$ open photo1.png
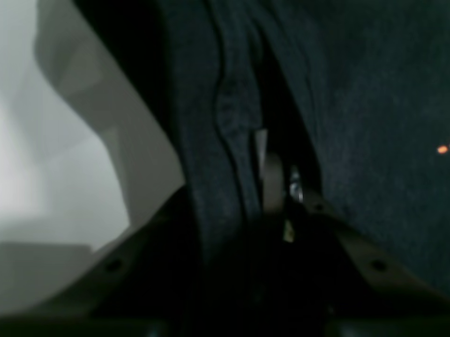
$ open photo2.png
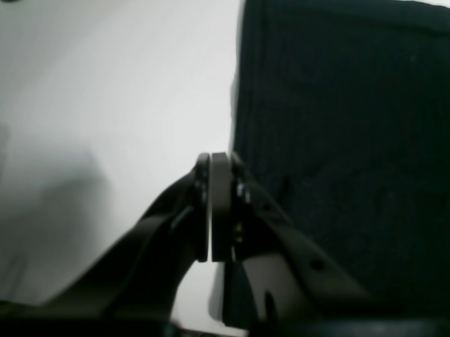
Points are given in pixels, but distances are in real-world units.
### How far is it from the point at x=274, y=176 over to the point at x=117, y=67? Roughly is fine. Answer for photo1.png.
0.08m

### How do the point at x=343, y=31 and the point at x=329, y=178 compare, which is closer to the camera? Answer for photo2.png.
the point at x=329, y=178

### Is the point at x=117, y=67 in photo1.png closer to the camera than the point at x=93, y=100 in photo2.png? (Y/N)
Y

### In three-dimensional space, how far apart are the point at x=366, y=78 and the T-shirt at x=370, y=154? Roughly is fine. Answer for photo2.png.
0.08m

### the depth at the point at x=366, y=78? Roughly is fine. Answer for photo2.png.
0.26m

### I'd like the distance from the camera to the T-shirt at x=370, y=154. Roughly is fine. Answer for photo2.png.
0.24m

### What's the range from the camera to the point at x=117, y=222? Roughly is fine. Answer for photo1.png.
0.12m

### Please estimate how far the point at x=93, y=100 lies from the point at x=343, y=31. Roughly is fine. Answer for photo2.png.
0.28m

